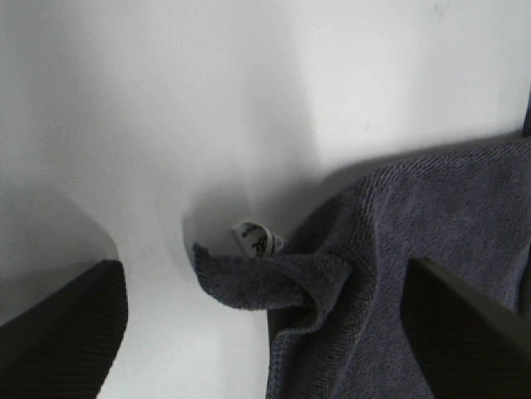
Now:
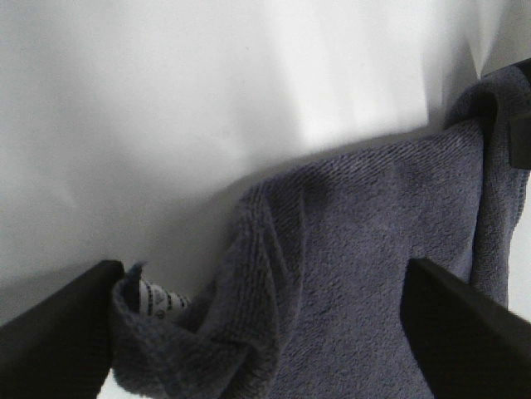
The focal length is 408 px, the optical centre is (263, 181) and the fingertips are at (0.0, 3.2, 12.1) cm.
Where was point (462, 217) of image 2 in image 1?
[528, 214]
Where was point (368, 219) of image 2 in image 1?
[458, 210]
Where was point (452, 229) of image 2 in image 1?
[519, 225]
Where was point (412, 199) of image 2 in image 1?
[493, 197]
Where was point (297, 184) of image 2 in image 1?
[417, 171]
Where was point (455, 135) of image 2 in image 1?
out of view
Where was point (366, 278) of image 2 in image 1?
[448, 261]
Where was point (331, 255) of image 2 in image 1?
[427, 236]
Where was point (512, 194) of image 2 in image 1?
out of view
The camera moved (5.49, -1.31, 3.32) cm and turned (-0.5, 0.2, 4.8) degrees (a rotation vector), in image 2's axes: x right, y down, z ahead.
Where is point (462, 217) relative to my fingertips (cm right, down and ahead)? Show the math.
In image 1: (528, 214)
Lens distortion: small
With the camera's turn undone = (528, 214) rotated by (0.5, -0.2, -4.8) degrees = (528, 188)
Shift in x = 528 - 462 = 66 px
Pixels from centre = 528 - 263 = 265 px
Depth = (focal length × move right - pixels from centre × move ahead) / shift = (408 × 5.49 - 265 × 3.32) / 66 = (2239.92 - 879.8) / 66 = 1360.12 / 66 = 20.6 cm
Right of the camera = (x - centre x) × depth / focal length = (462 - 263) × 20.6 / 408 = 10.0 cm
Down from the camera = (y - centre y) × depth / focal length = (217 - 181) × 20.6 / 408 = 1.8 cm
From the fingertips = (right, down, depth) - fingertips = (10.0, 1.8, 20.6) - (0.0, 3.2, 12.1) = (10.0, -1.4, 8.5) cm
Is that point where the fingertips would close? no
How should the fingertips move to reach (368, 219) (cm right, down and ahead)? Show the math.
In image 1: (458, 210)
Lens distortion: small
With the camera's turn undone = (458, 210) rotated by (0.5, -0.2, -4.8) degrees = (458, 190)
Shift in x = 458 - 368 = 90 px
Pixels from centre = 458 - 263 = 195 px
Depth = (focal length × move right - pixels from centre × move ahead) / shift = (408 × 5.49 - 195 × 3.32) / 90 = (2239.92 - 647.4) / 90 = 1592.52 / 90 = 17.7 cm
Right of the camera = (x - centre x) × depth / focal length = (368 - 263) × 17.7 / 408 = 4.6 cm
Down from the camera = (y - centre y) × depth / focal length = (219 - 181) × 17.7 / 408 = 1.6 cm
From the fingertips = (right, down, depth) - fingertips = (4.6, 1.6, 17.7) - (0.0, 3.2, 12.1) = (4.6, -1.6, 5.6) cm
Is that point where the fingertips would close? no
